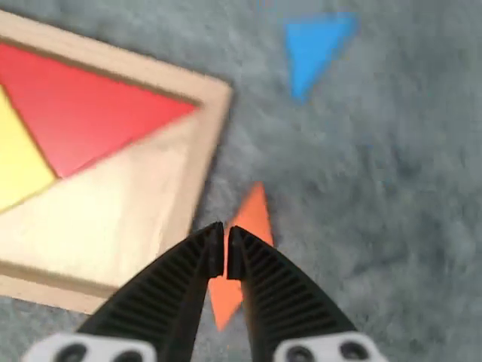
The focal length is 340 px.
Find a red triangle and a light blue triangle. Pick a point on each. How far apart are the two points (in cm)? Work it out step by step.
Red triangle: pixel (80, 115), depth ≈ 15.7 cm
Light blue triangle: pixel (313, 41), depth ≈ 16.3 cm
Gap across the image ≈ 11.4 cm
Depth gap = 16.3 − 15.7 = 0.6 cm
Straight-line distance = √(gap across the image² + depth gap²) = √(11.4² + 0.6²) = 11.4 cm
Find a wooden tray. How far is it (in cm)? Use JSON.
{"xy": [80, 237], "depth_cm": 16.8}
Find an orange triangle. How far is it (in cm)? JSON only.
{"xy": [251, 218], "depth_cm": 16.8}
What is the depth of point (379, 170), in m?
0.18
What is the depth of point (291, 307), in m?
0.09
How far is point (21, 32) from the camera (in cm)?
14.9
